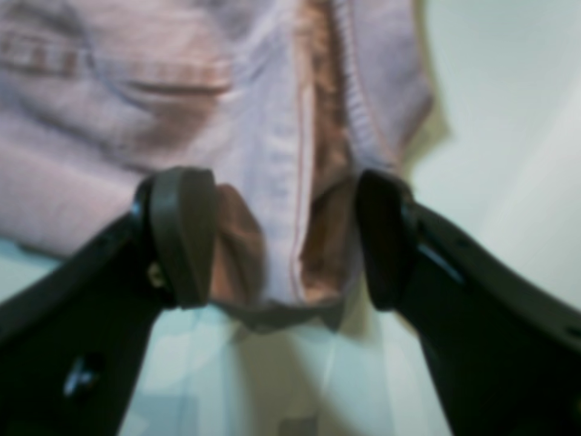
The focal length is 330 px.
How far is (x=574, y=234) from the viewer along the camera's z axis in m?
0.11

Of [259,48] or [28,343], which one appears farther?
[259,48]

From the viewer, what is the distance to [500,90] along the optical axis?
11.3 cm

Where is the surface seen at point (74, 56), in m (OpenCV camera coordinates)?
(-0.059, -0.044, 0.090)

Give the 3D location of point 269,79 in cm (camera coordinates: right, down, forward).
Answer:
(-0.6, -3.9, 9.4)

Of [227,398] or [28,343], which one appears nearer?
[28,343]

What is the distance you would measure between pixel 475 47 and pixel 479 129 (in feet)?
0.09

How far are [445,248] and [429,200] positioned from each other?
4.7 centimetres

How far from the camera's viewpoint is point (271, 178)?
9.3 centimetres

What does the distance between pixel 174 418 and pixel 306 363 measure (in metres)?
0.05

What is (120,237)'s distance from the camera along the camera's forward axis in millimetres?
77

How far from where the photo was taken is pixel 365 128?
97 millimetres

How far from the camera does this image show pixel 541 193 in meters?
0.11

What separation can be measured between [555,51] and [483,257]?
0.09 m

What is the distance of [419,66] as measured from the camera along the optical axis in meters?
0.10

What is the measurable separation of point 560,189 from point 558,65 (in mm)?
42

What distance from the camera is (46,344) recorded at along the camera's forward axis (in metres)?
0.05

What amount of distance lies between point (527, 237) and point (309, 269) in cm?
7.8

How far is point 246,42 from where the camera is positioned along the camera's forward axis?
0.10m

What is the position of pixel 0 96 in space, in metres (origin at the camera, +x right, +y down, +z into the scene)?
(-0.084, -0.035, 0.094)

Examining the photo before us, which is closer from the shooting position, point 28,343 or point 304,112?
point 28,343
